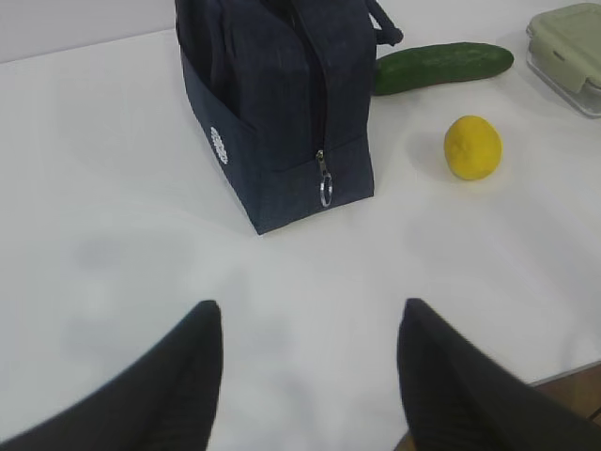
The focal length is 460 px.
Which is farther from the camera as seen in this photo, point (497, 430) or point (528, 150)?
point (528, 150)

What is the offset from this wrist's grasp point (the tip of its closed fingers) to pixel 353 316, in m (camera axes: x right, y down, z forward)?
(0.039, 0.051, 0.240)

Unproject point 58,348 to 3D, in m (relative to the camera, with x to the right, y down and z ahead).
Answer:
(-0.181, 0.103, 0.349)

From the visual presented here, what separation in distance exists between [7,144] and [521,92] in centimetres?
56.0

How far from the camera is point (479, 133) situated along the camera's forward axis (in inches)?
16.95

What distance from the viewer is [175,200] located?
0.434 metres

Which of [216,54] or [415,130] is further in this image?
[415,130]

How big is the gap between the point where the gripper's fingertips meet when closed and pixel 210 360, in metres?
0.027

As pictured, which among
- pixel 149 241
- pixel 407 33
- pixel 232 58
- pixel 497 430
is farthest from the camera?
pixel 407 33

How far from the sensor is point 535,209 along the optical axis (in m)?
0.422

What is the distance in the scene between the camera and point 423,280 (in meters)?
0.379

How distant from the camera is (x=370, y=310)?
1.191 feet

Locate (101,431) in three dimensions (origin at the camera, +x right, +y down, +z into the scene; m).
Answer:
(-0.028, 0.031, 0.066)

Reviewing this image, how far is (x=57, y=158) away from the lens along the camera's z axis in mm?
473

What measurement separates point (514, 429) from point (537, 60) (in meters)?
0.562

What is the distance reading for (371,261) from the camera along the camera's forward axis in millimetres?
391

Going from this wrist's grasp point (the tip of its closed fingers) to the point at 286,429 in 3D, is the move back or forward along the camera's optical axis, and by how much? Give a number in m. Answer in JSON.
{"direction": "forward", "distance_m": 0.190}

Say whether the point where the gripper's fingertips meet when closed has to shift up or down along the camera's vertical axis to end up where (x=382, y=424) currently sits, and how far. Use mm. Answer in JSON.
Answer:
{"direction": "down", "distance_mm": 112}

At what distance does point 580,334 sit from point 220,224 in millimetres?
301

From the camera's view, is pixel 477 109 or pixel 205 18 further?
pixel 477 109

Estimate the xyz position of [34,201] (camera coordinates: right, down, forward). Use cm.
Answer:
(-25.1, -0.8, 43.9)

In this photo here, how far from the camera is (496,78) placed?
0.540m

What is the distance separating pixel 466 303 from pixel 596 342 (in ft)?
0.313

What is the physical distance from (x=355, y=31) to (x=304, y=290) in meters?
0.198

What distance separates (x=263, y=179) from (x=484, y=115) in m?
0.284

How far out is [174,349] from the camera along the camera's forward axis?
3.58 inches

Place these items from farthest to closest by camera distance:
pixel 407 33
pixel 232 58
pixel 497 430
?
pixel 407 33, pixel 232 58, pixel 497 430
